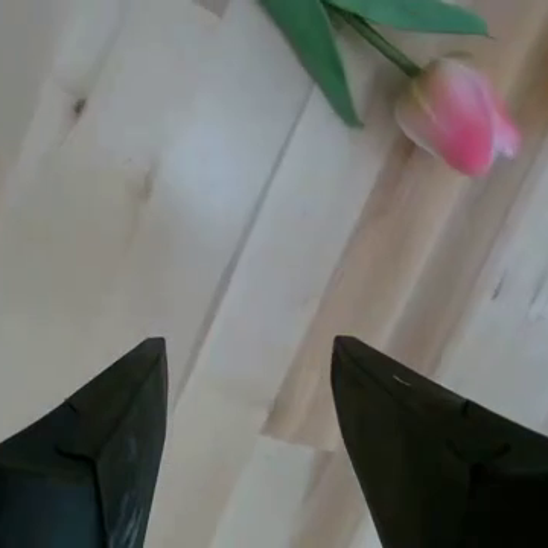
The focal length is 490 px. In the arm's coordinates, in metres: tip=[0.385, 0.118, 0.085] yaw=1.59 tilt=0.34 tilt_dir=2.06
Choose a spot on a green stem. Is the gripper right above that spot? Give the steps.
Green stem: at (382, 44)
Where the gripper would land: (164, 282)
Error right in the picture ≈ 0.086 m
Error up in the picture ≈ 0.090 m
Picture right, in the arm's axes = (cos(yaw), sin(yaw)) = (cos(1.59), sin(1.59)) = (-0.019, 1.000)
Picture up, in the arm's axes = (-sin(yaw), cos(yaw)) = (-1.000, -0.019)
Move = error right * picture right + error up * picture up = 0.086 * (-0.019, 1.000) + 0.090 * (-1.000, -0.019) = (-0.092, 0.084) m
Goal = tip + move = (0.385, 0.118) + (-0.092, 0.084) = (0.293, 0.202) m
Distance to move = sqrt((-0.092)^2 + 0.084^2) = 0.125 m
Lined up (within 0.02 m)? 0.125 >= 0.02, so no
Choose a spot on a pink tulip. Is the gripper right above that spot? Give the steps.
Pink tulip: at (452, 119)
Where the gripper would land: (164, 282)
Error right in the picture ≈ 0.098 m
Error up in the picture ≈ 0.061 m
Picture right, in the arm's axes = (cos(yaw), sin(yaw)) = (cos(1.59), sin(1.59)) = (-0.019, 1.000)
Picture up, in the arm's axes = (-sin(yaw), cos(yaw)) = (-1.000, -0.019)
Move = error right * picture right + error up * picture up = 0.098 * (-0.019, 1.000) + 0.061 * (-1.000, -0.019) = (-0.063, 0.097) m
Goal = tip + move = (0.385, 0.118) + (-0.063, 0.097) = (0.322, 0.215) m
Distance to move = sqrt((-0.063)^2 + 0.097^2) = 0.116 m
Lined up (within 0.02 m)? 0.116 >= 0.02, so no
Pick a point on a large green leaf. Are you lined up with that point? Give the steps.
Large green leaf: at (294, 25)
Where the gripper would land: (164, 282)
Error right in the picture ≈ 0.048 m
Error up in the picture ≈ 0.094 m
Picture right, in the arm's axes = (cos(yaw), sin(yaw)) = (cos(1.59), sin(1.59)) = (-0.019, 1.000)
Picture up, in the arm's axes = (-sin(yaw), cos(yaw)) = (-1.000, -0.019)
Move = error right * picture right + error up * picture up = 0.048 * (-0.019, 1.000) + 0.094 * (-1.000, -0.019) = (-0.095, 0.046) m
Goal = tip + move = (0.385, 0.118) + (-0.095, 0.046) = (0.290, 0.164) m
Distance to move = sqrt((-0.095)^2 + 0.046^2) = 0.106 m
Lined up (within 0.02 m)? 0.106 >= 0.02, so no
